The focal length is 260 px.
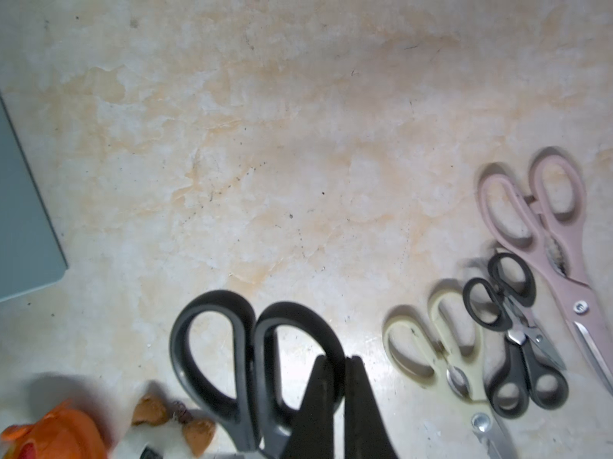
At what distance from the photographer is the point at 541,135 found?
0.19 m

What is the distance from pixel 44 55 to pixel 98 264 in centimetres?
17.6

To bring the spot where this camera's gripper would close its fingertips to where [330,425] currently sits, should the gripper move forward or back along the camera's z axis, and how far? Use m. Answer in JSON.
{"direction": "back", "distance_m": 0.031}

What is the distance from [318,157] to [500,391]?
251mm

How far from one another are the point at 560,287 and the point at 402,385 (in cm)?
15.4

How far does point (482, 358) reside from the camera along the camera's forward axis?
0.21 metres

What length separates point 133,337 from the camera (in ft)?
0.88

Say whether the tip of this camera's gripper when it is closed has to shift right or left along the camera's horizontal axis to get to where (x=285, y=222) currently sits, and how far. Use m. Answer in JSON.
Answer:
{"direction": "left", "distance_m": 0.027}

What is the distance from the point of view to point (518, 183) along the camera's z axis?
0.635 feet

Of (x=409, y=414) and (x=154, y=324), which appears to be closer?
(x=409, y=414)

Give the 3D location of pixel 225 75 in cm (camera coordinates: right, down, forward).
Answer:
(-6.7, -12.0, 22.1)

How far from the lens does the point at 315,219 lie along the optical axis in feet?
0.73

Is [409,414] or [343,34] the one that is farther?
[409,414]

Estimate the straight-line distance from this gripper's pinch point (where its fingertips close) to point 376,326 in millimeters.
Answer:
147

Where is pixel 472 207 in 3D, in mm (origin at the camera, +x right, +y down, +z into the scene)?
(138, -18, 202)

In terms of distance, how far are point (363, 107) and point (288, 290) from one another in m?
0.16

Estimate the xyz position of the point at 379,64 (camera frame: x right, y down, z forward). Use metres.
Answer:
(0.059, -0.123, 0.199)

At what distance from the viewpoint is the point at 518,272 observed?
0.20 metres

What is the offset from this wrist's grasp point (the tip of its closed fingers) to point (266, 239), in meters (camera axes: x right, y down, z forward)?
(-0.044, -0.042, 0.138)

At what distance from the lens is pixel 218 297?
0.10m

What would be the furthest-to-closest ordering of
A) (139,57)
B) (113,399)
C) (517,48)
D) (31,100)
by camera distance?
(113,399)
(31,100)
(139,57)
(517,48)

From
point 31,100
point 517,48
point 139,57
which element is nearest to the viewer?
point 517,48

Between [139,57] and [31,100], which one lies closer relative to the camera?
[139,57]

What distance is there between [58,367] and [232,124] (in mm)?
288

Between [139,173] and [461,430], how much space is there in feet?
1.20

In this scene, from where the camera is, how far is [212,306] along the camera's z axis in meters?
0.10

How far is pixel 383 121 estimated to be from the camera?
0.670 ft
